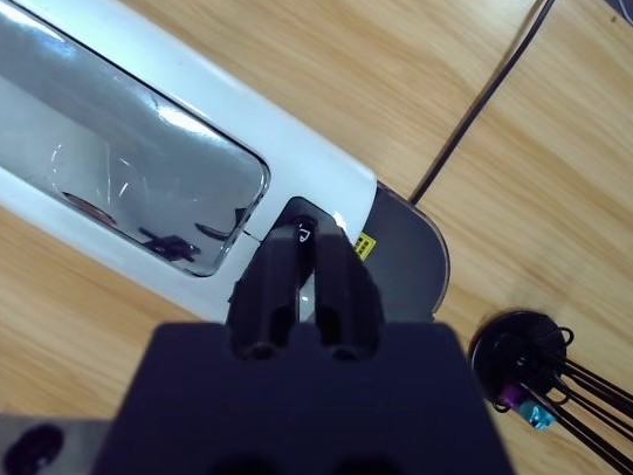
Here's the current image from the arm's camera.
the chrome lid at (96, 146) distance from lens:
11.5 cm
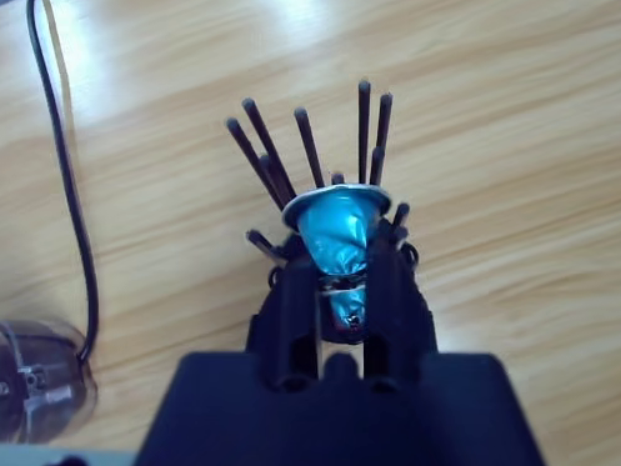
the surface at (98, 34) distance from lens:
37.3 cm
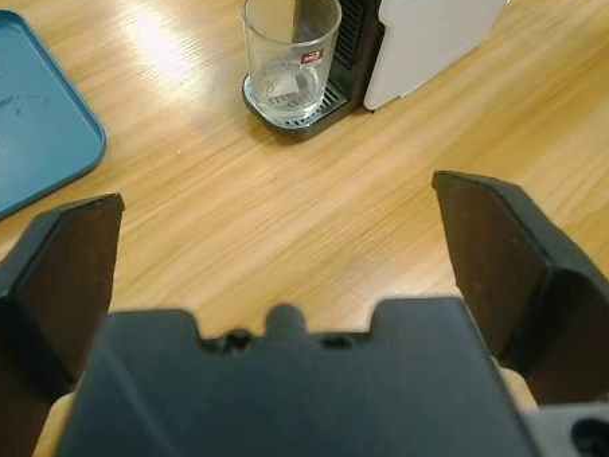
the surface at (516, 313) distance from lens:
8.5 cm
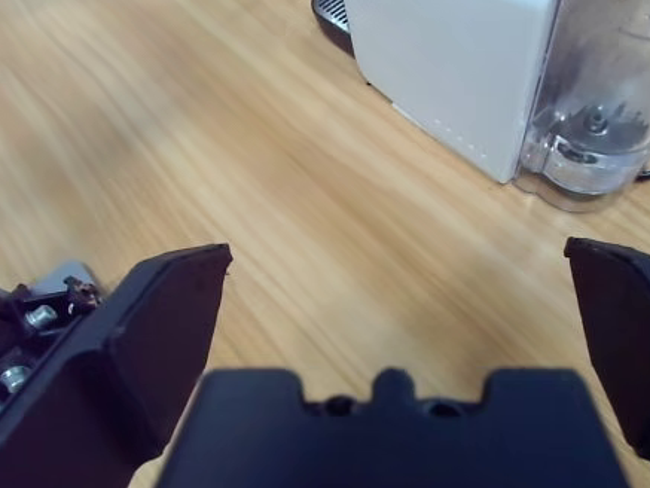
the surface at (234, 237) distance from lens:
35.4 cm
